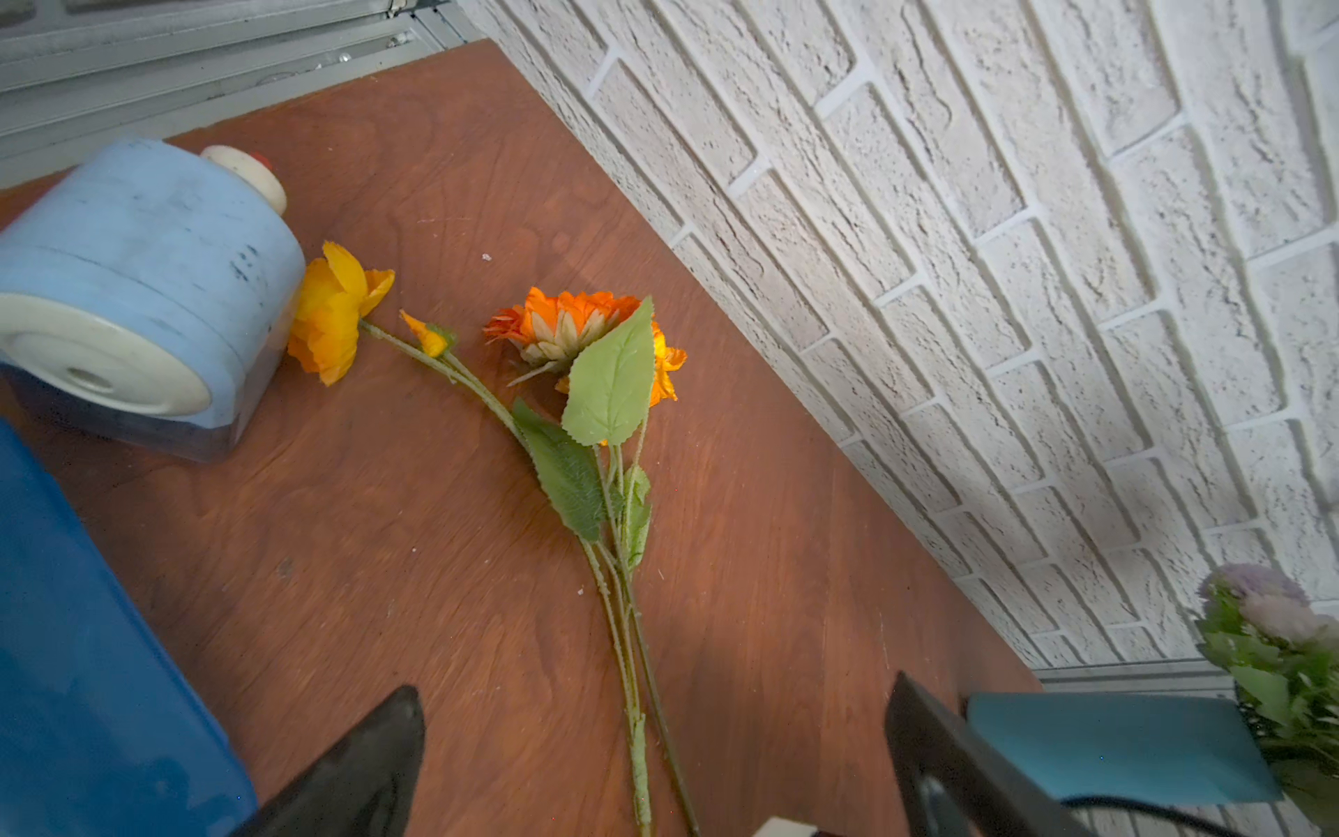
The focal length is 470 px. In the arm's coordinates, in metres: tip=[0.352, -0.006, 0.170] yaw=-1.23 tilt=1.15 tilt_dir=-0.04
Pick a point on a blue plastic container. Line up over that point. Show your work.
Blue plastic container: at (118, 762)
Going straight down, the gripper lands at: (410, 728)
Gap right in the image: about -0.082 m
Gap up in the image: about -0.009 m
Image right, in the arm's axes = (cos(yaw), sin(yaw)) = (cos(-1.23), sin(-1.23)) = (0.334, -0.942)
Image up, in the arm's axes = (-sin(yaw), cos(yaw)) = (0.942, 0.334)
Move = gap right * image right + gap up * image up = -0.082 * (0.334, -0.942) + (-0.009) * (0.942, 0.334) = (-0.036, 0.074) m
New position = tip + move = (0.352, -0.006) + (-0.036, 0.074) = (0.316, 0.068) m
Distance to move = sqrt((-0.036)^2 + 0.074^2) = 0.082 m
Lined up to begin with (within 0.02 m)? 0.082 >= 0.02, so no
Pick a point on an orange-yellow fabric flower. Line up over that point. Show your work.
Orange-yellow fabric flower: at (341, 291)
Going straight down, the gripper lands at: (410, 728)
Gap right in the image: about -0.079 m
Gap up in the image: about 0.153 m
Image right, in the arm's axes = (cos(yaw), sin(yaw)) = (cos(-1.23), sin(-1.23)) = (0.334, -0.942)
Image up, in the arm's axes = (-sin(yaw), cos(yaw)) = (0.942, 0.334)
Move = gap right * image right + gap up * image up = -0.079 * (0.334, -0.942) + 0.153 * (0.942, 0.334) = (0.118, 0.126) m
New position = tip + move = (0.352, -0.006) + (0.118, 0.126) = (0.470, 0.120) m
Distance to move = sqrt(0.118^2 + 0.126^2) = 0.173 m
Lined up to begin with (within 0.02 m)? 0.173 >= 0.02, so no
